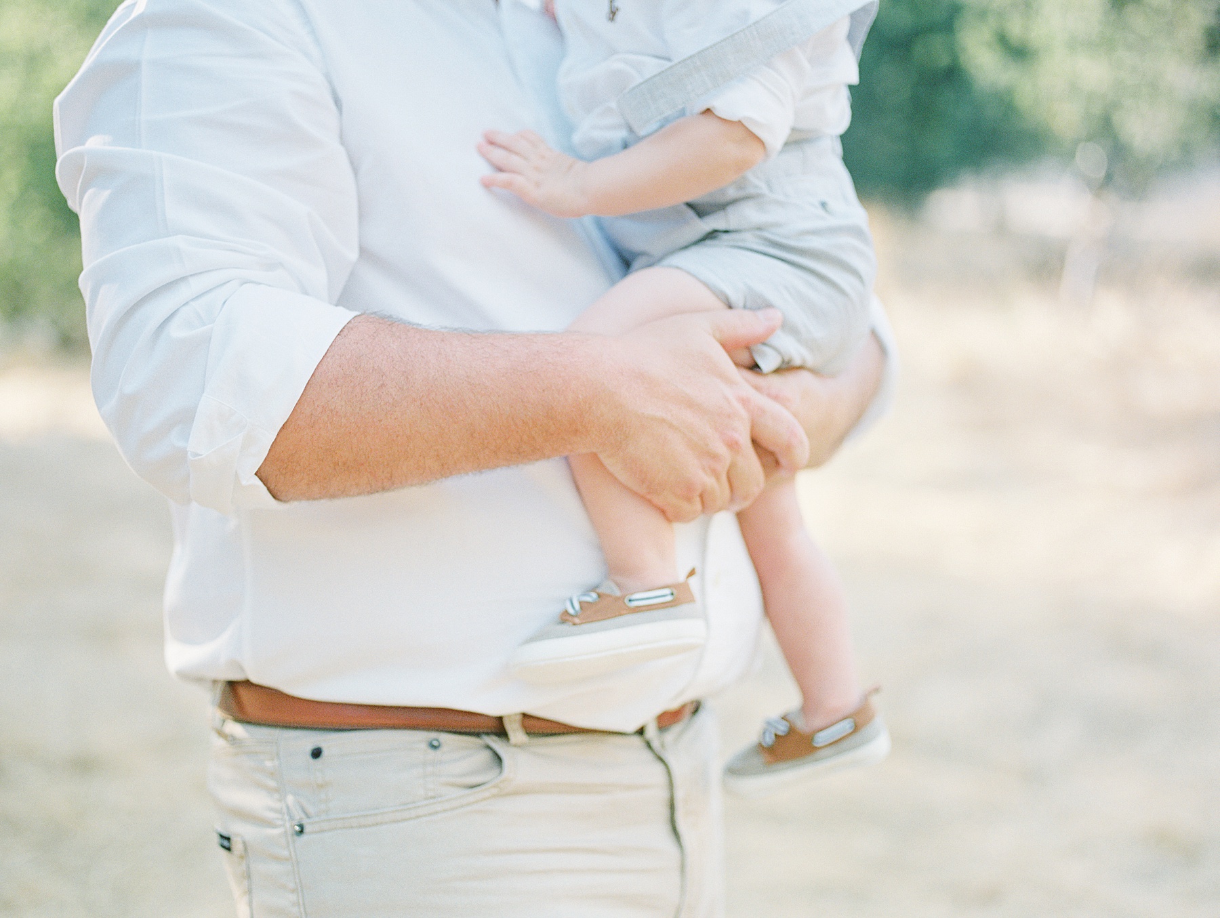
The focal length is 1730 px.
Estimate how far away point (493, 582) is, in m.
1.289
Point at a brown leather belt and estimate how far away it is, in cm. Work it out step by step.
Position in the image: (382, 715)
Endpoints: (217, 707), (686, 718)
Size in the image = √((686 − 217)² + (718 − 707)²) = 469 px
True size ≈ 35.0 cm
Distance from the camera = focal length × true size ÷ size in the image = 1730 × 35.0 ÷ 469 = 129.1 cm
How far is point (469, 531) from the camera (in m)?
1.286
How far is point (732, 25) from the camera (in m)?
1.348
